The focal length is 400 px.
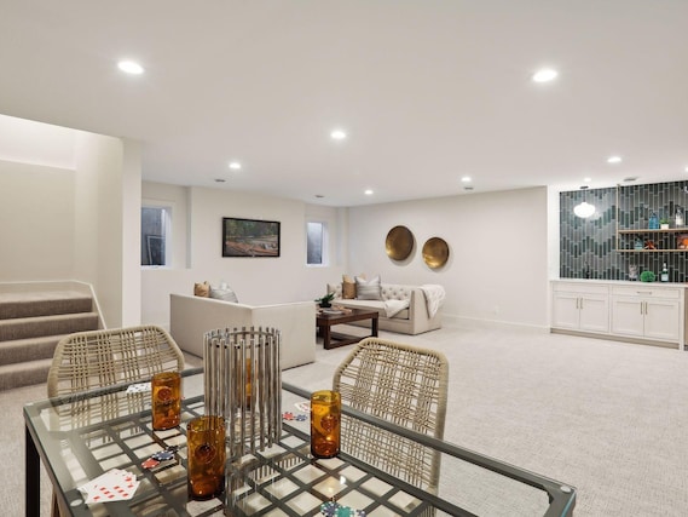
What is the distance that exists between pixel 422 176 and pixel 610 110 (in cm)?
279

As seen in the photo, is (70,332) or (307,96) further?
(70,332)

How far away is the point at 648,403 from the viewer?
335cm

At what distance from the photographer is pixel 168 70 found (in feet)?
8.18

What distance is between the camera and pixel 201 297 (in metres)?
5.12

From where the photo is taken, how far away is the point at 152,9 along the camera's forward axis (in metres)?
1.85

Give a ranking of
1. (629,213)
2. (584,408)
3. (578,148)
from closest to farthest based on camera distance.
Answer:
(584,408)
(578,148)
(629,213)

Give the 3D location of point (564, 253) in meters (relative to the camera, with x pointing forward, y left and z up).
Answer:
(6.81, -3.79, 0.08)

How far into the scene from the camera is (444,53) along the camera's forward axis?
221 cm

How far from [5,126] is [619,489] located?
717 centimetres

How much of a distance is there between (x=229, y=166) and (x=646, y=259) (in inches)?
247

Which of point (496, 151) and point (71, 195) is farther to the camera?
point (71, 195)

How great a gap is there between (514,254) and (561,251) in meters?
0.95

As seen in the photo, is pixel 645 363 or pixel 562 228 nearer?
pixel 645 363

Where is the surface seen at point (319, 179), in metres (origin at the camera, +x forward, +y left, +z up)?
(6.04, 0.35, 1.17)

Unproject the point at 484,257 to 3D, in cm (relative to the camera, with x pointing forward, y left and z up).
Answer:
(699, -246, 2)

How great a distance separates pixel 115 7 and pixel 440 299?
231 inches

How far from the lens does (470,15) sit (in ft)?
6.02

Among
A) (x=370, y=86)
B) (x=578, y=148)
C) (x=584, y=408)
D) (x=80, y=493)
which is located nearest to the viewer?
(x=80, y=493)

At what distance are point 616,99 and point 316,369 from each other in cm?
356

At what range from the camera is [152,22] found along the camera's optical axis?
196 centimetres

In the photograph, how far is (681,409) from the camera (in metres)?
3.21

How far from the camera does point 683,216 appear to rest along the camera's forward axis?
5690 millimetres
